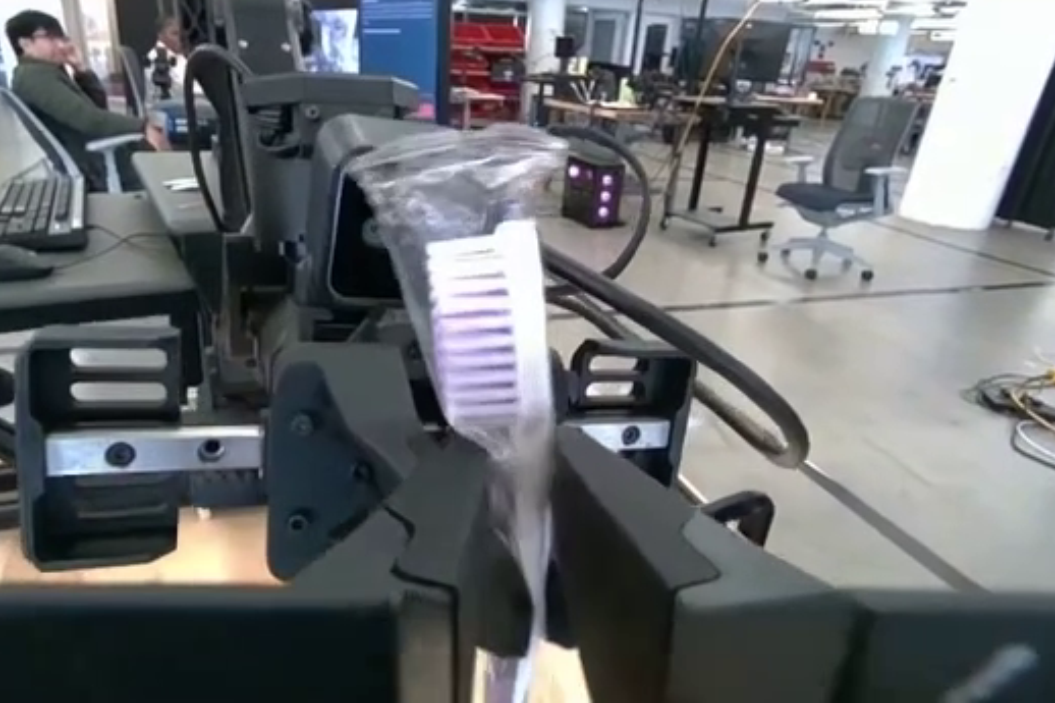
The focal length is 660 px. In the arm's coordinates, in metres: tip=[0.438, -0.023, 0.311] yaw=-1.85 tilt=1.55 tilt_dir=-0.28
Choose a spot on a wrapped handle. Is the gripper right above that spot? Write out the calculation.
Wrapped handle: at (514, 510)
Where the gripper would land: (517, 450)
Offset right in the picture ~ -0.001 m
Offset up in the picture ~ -0.010 m
Picture right, in the arm's axes = (cos(yaw), sin(yaw)) = (cos(-1.85), sin(-1.85)) = (-0.276, -0.961)
Picture up, in the arm's axes = (-sin(yaw), cos(yaw)) = (0.961, -0.276)
Move = offset right * picture right + offset up * picture up = -0.001 * (-0.276, -0.961) + (-0.010) * (0.961, -0.276) = (-0.009, 0.004) m
Goal = tip + move = (0.438, -0.023) + (-0.009, 0.004) = (0.429, -0.019) m
Length of the move = sqrt((-0.009)**2 + 0.004**2) = 0.010 m
Lined up (within 0.02 m)? 0.010 < 0.02, so yes
